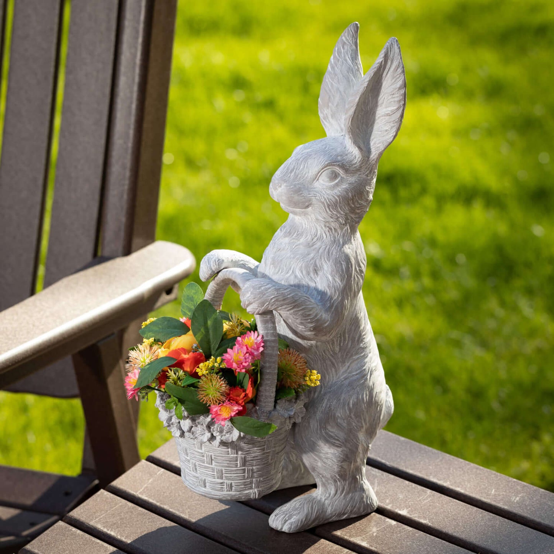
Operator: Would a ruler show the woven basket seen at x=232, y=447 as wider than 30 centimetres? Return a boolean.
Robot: False
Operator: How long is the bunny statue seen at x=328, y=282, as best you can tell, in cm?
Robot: 53.2 centimetres
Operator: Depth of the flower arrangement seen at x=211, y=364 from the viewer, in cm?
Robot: 125.2 centimetres
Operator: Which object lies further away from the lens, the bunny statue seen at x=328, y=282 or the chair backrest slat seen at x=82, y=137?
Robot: The chair backrest slat
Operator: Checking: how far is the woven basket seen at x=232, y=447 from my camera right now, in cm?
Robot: 126.6 centimetres
